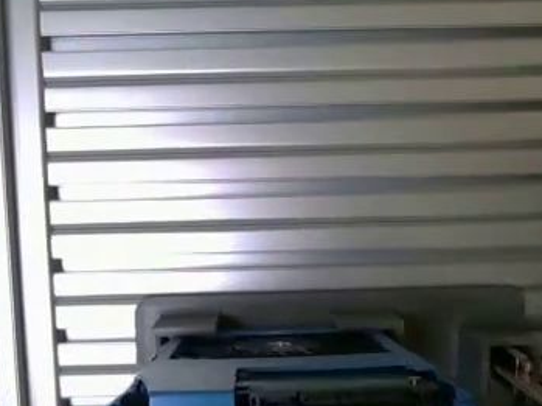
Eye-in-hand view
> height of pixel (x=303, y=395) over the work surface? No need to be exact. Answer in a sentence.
It's 15 cm up.
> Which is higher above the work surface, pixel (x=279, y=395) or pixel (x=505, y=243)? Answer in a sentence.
It's pixel (x=279, y=395).
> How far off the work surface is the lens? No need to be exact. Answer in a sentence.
It's 34 cm up.
